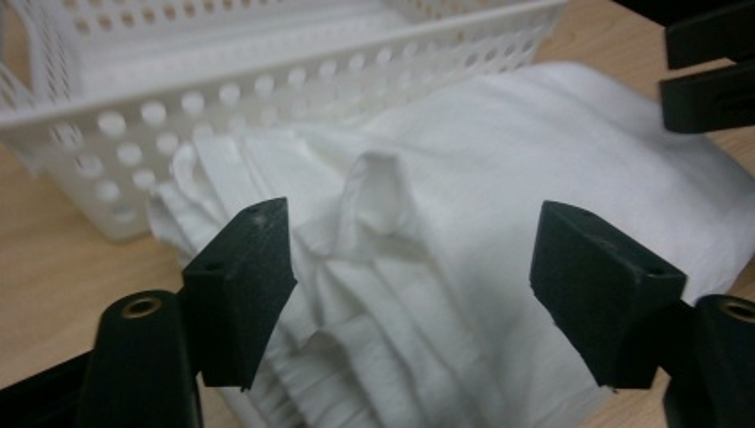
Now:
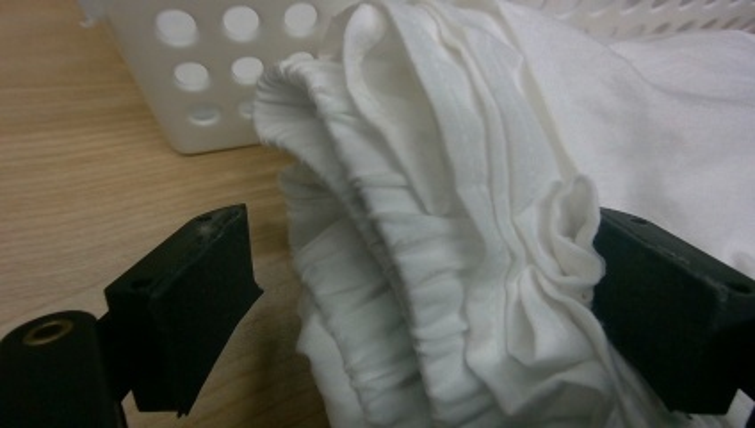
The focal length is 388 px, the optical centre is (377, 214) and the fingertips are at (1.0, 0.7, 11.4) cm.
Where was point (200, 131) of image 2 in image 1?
[123, 225]
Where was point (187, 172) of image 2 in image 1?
[119, 253]
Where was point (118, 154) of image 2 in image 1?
[68, 249]
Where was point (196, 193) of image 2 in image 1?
[125, 265]
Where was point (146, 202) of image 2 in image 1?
[89, 276]
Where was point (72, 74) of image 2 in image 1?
[27, 205]
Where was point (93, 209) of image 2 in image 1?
[51, 285]
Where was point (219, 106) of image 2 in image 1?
[132, 206]
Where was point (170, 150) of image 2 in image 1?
[103, 240]
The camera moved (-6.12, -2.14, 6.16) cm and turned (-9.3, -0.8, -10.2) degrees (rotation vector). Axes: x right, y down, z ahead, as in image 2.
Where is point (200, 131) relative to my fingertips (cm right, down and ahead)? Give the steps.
In image 1: (123, 225)
Lens distortion: small
With the camera's turn undone = (123, 225) rotated by (9.3, 0.8, 10.2) degrees = (134, 117)
Shift in x = 134 - 200 = -66 px
Pixels from centre = 134 - 377 = -243 px
Depth = (focal length * move right - pixels from centre * move ahead) / shift = (388 * (-6.12) - (-243) * 6.16) / (-66) = (-2374.56 - (-1496.88)) / (-66) = -877.68 / (-66) = 13.3 cm
Right of the camera = (x - centre x) * depth / focal length = (200 - 377) * 13.3 / 388 = -6.1 cm
Down from the camera = (y - centre y) * depth / focal length = (131 - 214) * 13.3 / 388 = -2.8 cm
From the fingertips = (right, down, depth) - fingertips = (-6.1, -2.8, 13.3) - (1.0, 0.7, 11.4) = (-7.1, -3.5, 1.9) cm
Between the fingers? no
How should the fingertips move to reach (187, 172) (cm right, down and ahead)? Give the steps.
In image 1: (119, 253)
Lens distortion: small
With the camera's turn undone = (119, 253) rotated by (9.3, 0.8, 10.2) degrees = (128, 144)
Shift in x = 128 - 187 = -59 px
Pixels from centre = 128 - 377 = -249 px
Depth = (focal length * move right - pixels from centre * move ahead) / shift = (388 * (-6.12) - (-249) * 6.16) / (-59) = (-2374.56 - (-1533.84)) / (-59) = -840.72 / (-59) = 14.2 cm
Right of the camera = (x - centre x) * depth / focal length = (187 - 377) * 14.2 / 388 = -7.0 cm
Down from the camera = (y - centre y) * depth / focal length = (172 - 214) * 14.2 / 388 = -1.5 cm
From the fingertips = (right, down, depth) - fingertips = (-7.0, -1.5, 14.2) - (1.0, 0.7, 11.4) = (-8.0, -2.2, 2.8) cm
Between the fingers? no
